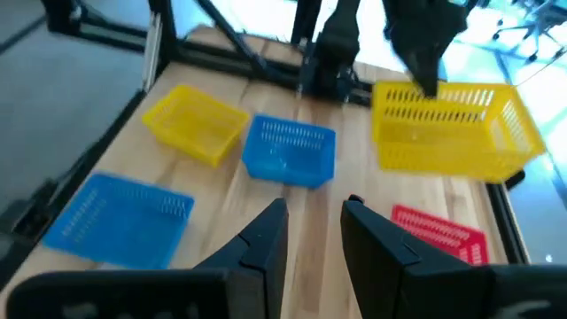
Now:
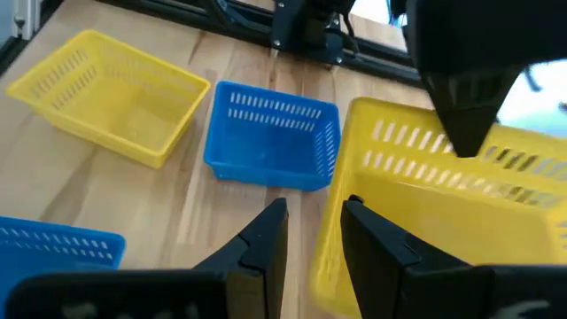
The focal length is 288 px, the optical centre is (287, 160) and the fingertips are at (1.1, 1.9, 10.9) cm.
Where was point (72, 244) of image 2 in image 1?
[163, 203]
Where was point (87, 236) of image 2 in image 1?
[173, 196]
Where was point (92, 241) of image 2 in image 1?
[176, 201]
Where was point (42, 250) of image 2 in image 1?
[144, 205]
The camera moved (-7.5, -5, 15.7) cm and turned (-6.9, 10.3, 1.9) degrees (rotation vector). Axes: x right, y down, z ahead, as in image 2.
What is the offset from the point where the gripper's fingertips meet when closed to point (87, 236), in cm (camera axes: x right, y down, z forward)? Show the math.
In image 1: (173, 196)
Lens distortion: small
With the camera's turn undone = (173, 196) rotated by (6.9, -10.3, -1.9) degrees = (110, 168)
Disparity in y = 168 - 236 = -68 px
Pixels from centre = 168 - 160 = 8 px
Depth = (focal length * move down - pixels from centre * move ahead) / disparity = (288 * (-5) - 8 * 15.7) / (-68) = (-1440 - 125.6) / (-68) = -1565.6 / (-68) = 23.0 cm
Right of the camera: about -16.2 cm
Down from the camera: about 6.1 cm
Offset = (right, down, depth) - fingertips = (-16.2, 6.1, 23.0) - (1.1, 1.9, 10.9) = (-17.3, 4.2, 12.1) cm
Between the fingers? no
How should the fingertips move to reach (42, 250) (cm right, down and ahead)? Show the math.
In image 1: (144, 205)
Lens distortion: small
With the camera's turn undone = (144, 205) rotated by (6.9, -10.3, -1.9) degrees = (76, 179)
Disparity in y = 179 - 250 = -71 px
Pixels from centre = 179 - 160 = 19 px
Depth = (focal length * move down - pixels from centre * move ahead) / disparity = (288 * (-5) - 19 * 15.7) / (-71) = (-1440 - 298.3) / (-71) = -1738.3 / (-71) = 24.5 cm
Right of the camera: about -21.2 cm
Down from the camera: about 7.7 cm
Offset = (right, down, depth) - fingertips = (-21.2, 7.7, 24.5) - (1.1, 1.9, 10.9) = (-22.3, 5.8, 13.6) cm
Between the fingers? no
